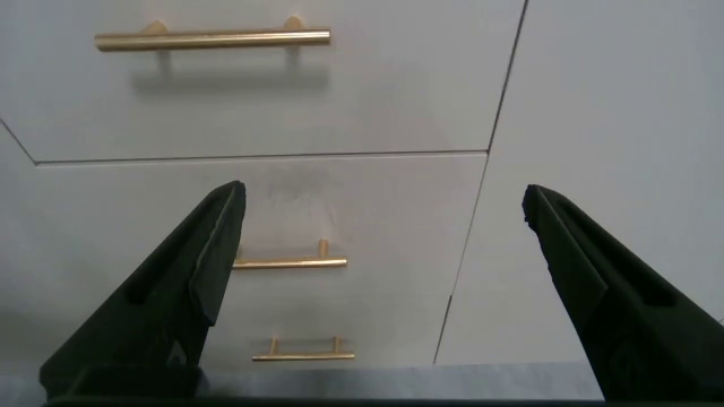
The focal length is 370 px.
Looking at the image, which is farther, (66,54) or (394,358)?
(394,358)

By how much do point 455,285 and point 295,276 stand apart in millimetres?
202

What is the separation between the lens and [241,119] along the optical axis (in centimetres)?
28.5

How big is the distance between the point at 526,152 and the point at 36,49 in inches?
14.53

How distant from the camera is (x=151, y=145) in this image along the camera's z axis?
297mm

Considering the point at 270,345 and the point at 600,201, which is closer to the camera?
the point at 600,201

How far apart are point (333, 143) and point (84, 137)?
19.5 centimetres

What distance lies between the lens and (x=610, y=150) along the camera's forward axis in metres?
0.325

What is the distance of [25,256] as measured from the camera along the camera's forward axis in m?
0.396

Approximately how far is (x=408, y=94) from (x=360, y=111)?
39 millimetres

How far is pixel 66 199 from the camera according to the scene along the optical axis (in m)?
0.336

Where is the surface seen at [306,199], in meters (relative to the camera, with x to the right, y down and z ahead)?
(-0.050, -0.003, 0.349)

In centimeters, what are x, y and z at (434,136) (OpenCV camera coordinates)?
(6.2, -5.5, 30.4)

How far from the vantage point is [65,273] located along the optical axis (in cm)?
42.1

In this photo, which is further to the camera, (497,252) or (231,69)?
(497,252)

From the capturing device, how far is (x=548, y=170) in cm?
33.9

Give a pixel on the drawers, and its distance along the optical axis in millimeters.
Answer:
(338, 102), 278 millimeters

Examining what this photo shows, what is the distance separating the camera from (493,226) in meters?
0.392
